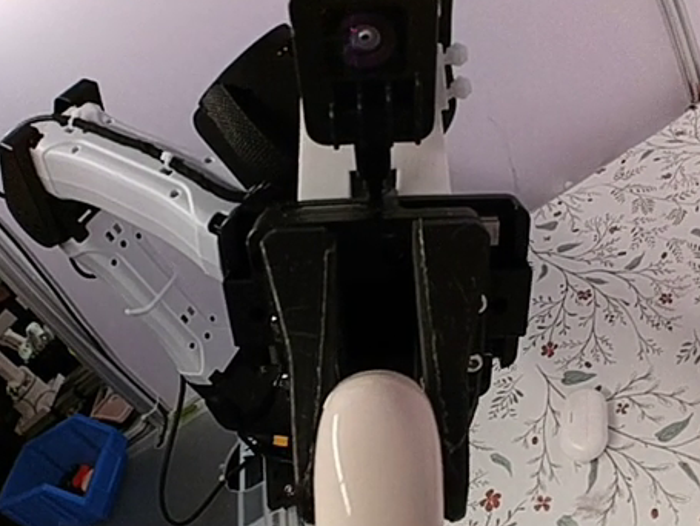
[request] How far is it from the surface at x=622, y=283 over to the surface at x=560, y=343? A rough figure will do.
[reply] About 93 mm
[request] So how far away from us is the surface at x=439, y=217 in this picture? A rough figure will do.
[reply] About 148 mm
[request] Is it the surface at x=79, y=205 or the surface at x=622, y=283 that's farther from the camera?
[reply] The surface at x=622, y=283
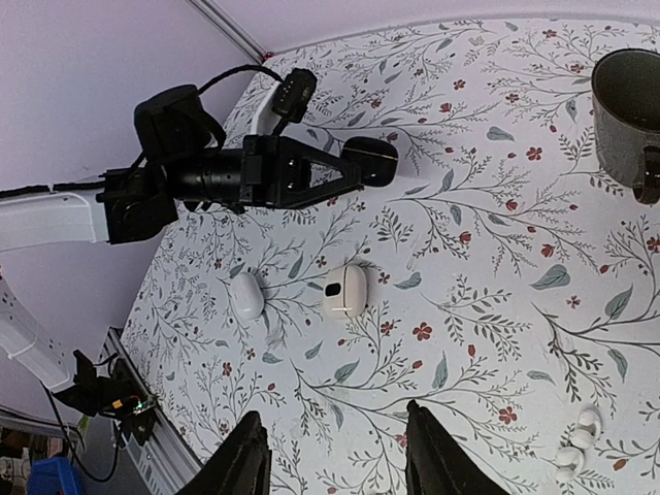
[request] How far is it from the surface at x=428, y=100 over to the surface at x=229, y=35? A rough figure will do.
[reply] About 573 mm
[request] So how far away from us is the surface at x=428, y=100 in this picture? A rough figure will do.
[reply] About 396 mm
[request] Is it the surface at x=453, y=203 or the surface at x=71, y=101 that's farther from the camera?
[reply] The surface at x=71, y=101
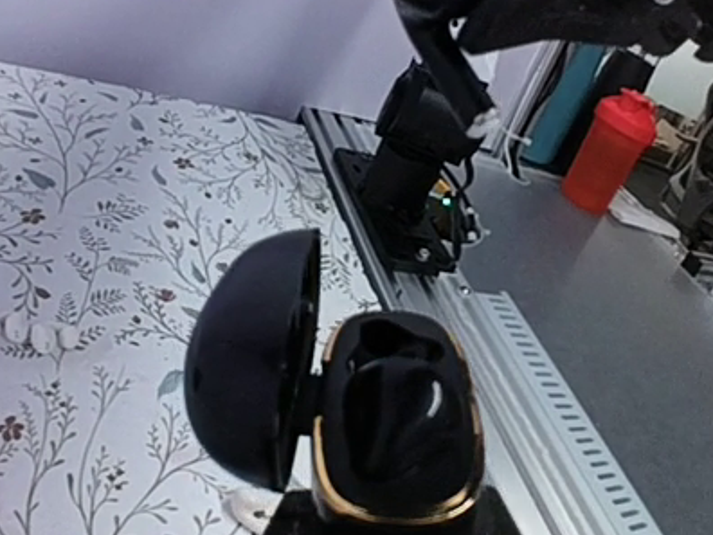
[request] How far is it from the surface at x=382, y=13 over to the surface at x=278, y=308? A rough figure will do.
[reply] About 669 mm
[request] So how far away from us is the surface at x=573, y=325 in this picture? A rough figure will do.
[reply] About 531 mm
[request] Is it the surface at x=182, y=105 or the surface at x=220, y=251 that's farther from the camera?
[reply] The surface at x=182, y=105
